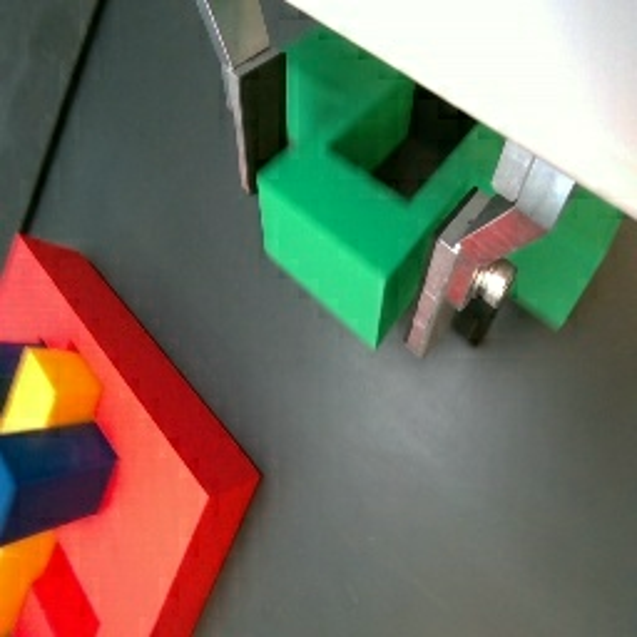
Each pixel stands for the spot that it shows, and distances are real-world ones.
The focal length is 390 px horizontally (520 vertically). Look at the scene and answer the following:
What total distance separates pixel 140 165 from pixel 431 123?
236mm

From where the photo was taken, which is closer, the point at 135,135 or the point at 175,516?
the point at 175,516

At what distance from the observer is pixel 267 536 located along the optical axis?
0.24 meters

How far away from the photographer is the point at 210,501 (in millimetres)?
203

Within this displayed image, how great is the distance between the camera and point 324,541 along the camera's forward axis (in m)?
0.23

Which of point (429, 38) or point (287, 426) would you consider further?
point (287, 426)

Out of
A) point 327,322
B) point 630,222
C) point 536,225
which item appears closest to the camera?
point 536,225

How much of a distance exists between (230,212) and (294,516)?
159 millimetres

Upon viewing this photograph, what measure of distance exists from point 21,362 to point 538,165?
0.29 meters

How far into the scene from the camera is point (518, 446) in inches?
7.41

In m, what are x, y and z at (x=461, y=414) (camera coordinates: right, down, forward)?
(0.078, 0.036, 0.201)

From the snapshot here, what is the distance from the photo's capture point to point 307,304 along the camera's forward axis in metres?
0.24

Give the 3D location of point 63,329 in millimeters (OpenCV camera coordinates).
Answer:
(-169, 4, 264)

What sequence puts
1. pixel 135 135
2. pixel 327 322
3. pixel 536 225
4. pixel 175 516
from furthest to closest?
pixel 135 135
pixel 327 322
pixel 175 516
pixel 536 225

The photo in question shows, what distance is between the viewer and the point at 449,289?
11.9 cm

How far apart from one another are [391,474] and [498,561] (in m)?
0.06

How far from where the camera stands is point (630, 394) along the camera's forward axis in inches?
6.72

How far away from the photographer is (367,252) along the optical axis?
0.13m

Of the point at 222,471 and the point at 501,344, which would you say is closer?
the point at 501,344

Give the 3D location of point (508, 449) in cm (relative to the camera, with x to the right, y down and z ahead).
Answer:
(9.7, 4.7, 19.0)

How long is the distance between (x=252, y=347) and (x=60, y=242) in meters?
0.23

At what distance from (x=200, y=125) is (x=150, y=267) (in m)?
0.09

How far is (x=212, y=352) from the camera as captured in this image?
274 millimetres
